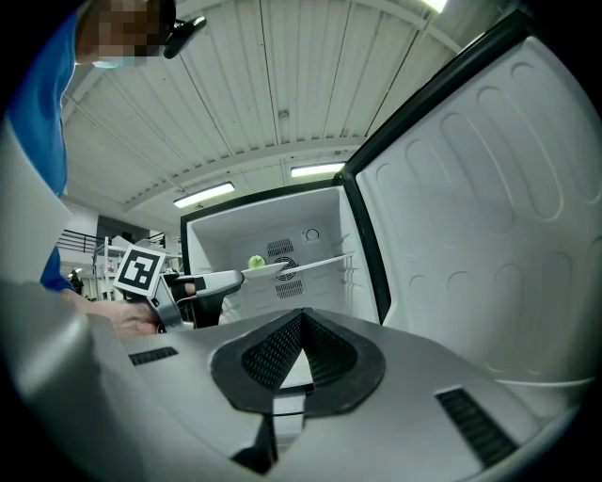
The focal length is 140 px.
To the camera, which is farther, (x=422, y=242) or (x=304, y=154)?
(x=304, y=154)

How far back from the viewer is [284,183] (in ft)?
10.210

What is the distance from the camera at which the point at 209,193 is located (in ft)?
7.041

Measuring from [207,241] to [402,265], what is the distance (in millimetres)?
434

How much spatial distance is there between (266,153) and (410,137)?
2343mm

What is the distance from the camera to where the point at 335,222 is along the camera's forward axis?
1.260 ft

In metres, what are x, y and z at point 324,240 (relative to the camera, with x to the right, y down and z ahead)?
(0.075, -0.008, 0.500)

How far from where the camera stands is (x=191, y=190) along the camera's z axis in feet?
7.468

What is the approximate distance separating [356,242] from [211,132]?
2.218 m

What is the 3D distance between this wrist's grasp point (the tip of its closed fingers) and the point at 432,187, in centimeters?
21.1

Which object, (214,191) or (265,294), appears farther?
(214,191)

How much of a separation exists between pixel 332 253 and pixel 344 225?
0.171 m

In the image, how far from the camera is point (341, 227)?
0.351m

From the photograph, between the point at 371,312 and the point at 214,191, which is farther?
the point at 214,191

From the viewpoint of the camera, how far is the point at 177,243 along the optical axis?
3272 mm

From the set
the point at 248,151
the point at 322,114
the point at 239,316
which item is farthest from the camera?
the point at 248,151

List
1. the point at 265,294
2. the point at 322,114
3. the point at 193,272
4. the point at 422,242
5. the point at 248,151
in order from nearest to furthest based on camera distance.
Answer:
the point at 422,242 < the point at 193,272 < the point at 265,294 < the point at 322,114 < the point at 248,151

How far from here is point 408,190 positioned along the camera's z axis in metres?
0.169

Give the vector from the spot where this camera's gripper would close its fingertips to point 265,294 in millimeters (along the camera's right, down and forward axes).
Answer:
(-123, 124, 363)

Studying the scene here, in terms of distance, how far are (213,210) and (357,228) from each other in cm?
32.5

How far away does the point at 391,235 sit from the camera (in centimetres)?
20.7

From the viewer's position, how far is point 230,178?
95.14 inches

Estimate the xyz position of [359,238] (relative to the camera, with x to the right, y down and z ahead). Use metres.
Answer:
(0.121, -0.009, 0.297)

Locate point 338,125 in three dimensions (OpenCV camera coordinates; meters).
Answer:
(0.524, -1.774, 1.788)

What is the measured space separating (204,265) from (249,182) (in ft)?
9.431

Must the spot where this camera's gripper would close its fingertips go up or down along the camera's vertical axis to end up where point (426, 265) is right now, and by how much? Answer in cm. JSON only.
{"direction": "up", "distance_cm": 2.3}

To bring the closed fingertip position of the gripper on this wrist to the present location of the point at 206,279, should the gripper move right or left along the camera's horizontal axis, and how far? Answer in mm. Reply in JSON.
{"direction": "left", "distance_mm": 139}
